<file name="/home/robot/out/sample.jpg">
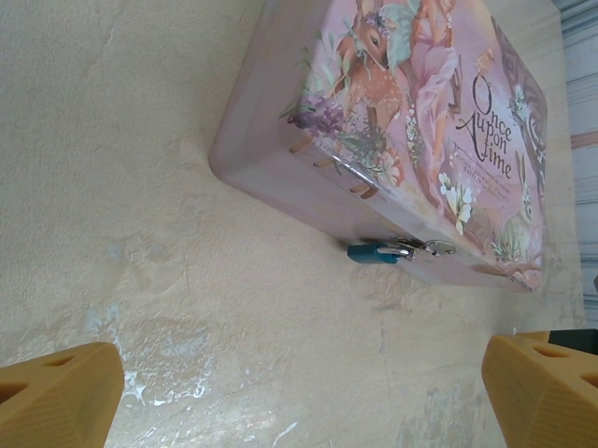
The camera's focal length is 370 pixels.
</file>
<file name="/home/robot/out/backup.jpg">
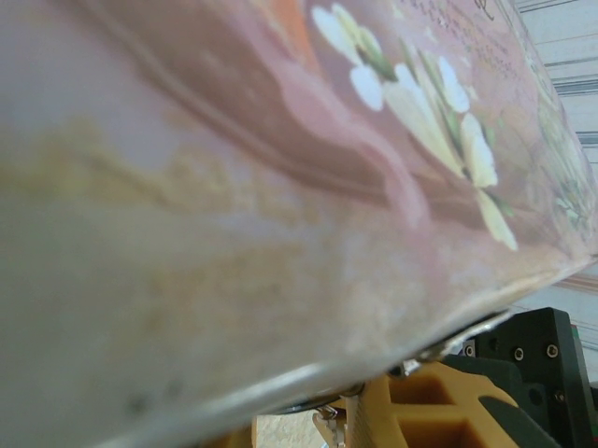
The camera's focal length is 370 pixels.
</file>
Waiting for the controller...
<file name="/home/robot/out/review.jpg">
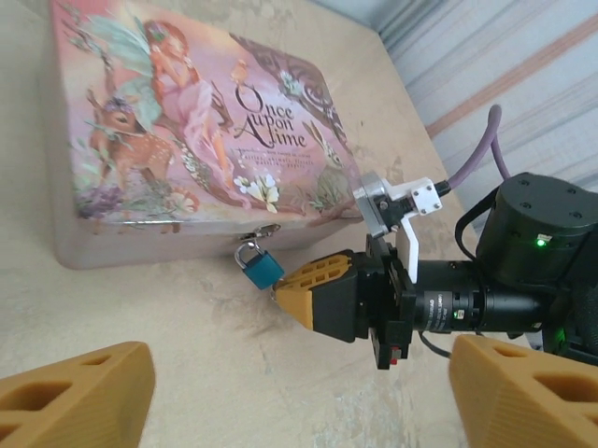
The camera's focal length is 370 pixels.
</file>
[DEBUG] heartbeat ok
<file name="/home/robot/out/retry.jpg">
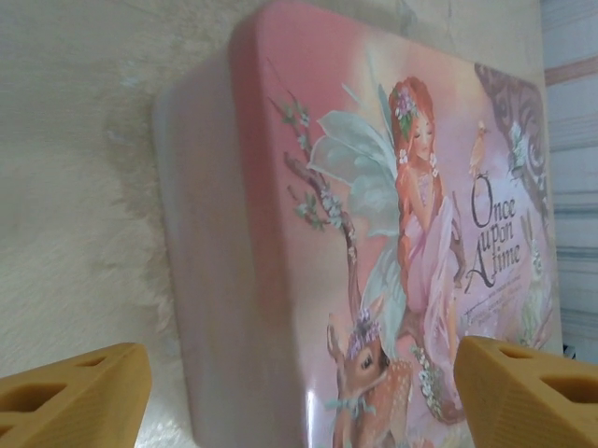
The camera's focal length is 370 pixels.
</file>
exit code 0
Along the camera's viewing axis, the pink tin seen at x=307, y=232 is 103 mm out.
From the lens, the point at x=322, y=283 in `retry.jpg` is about 107 mm away.
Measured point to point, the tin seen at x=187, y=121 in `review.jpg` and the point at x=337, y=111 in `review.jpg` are 342 mm apart.
